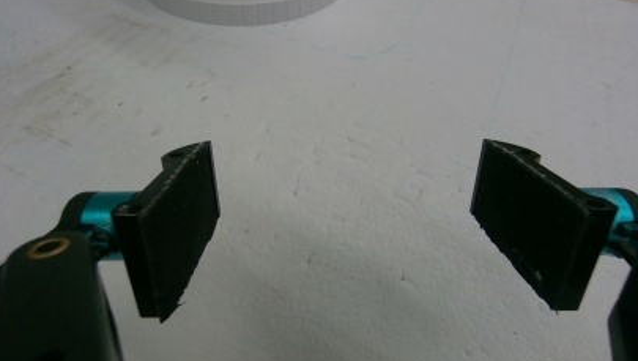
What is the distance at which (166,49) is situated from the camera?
21.1 cm

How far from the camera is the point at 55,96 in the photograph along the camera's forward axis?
0.18 m

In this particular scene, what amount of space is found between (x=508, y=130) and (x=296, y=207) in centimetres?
12.5

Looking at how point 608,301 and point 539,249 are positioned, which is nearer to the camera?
point 539,249

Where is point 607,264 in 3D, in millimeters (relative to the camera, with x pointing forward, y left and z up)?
(139, -117, -34)

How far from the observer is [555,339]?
4.89 inches

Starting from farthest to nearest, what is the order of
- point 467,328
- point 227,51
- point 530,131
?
point 227,51
point 530,131
point 467,328

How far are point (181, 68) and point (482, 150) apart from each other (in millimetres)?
173

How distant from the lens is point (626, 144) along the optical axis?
0.606ft

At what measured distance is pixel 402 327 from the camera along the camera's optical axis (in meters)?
0.12

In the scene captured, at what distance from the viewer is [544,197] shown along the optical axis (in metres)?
0.08

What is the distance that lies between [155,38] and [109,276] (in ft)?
0.53

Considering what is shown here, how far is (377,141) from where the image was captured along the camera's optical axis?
0.18 m

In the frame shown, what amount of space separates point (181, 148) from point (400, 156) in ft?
0.35

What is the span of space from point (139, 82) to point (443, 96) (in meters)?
0.17

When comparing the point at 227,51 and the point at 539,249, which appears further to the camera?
the point at 227,51

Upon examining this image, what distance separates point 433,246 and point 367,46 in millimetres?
142

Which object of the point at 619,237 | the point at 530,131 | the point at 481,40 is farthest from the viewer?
the point at 481,40

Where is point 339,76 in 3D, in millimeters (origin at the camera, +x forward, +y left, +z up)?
(205, -12, 62)

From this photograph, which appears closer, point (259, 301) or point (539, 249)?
point (539, 249)

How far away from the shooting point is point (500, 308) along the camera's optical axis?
13.0cm

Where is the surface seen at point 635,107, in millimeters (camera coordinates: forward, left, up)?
(203, -188, 43)

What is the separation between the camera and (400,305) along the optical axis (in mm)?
128
